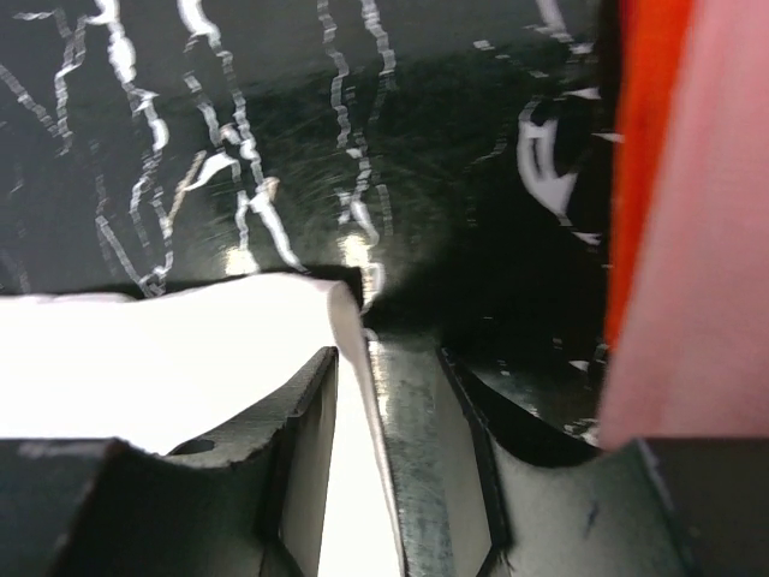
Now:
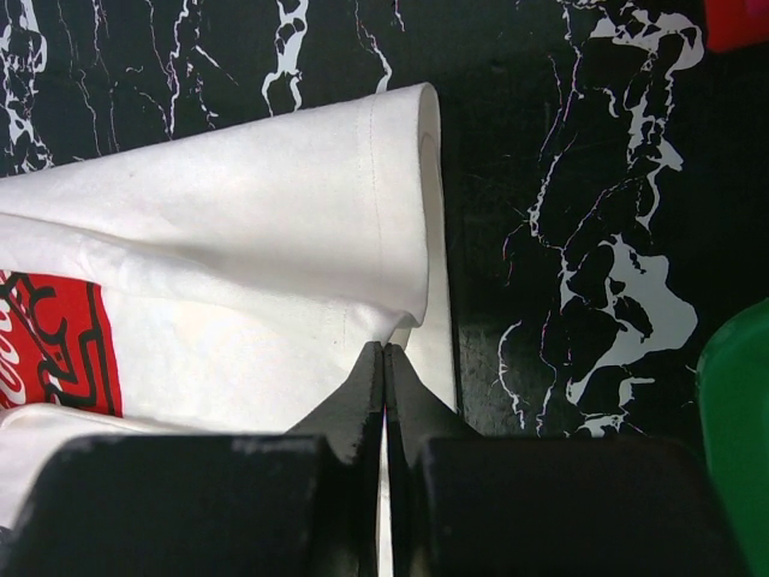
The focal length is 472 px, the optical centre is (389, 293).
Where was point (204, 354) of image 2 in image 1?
out of view
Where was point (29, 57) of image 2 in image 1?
out of view
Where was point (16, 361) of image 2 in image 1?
out of view
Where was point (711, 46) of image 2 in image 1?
out of view
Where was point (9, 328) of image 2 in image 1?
out of view
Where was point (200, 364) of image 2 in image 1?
out of view
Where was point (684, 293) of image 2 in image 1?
out of view
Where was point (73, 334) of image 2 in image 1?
out of view
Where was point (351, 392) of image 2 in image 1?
on the gripper
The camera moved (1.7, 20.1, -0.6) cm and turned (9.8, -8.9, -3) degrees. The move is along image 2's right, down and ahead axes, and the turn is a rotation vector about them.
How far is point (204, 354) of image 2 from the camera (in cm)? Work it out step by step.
In image 1: out of view, so can't triangulate
Depth by eye ≈ 24.3 cm
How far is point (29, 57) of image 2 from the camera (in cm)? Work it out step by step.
In image 1: out of view, so can't triangulate
Depth by eye ≈ 27.7 cm
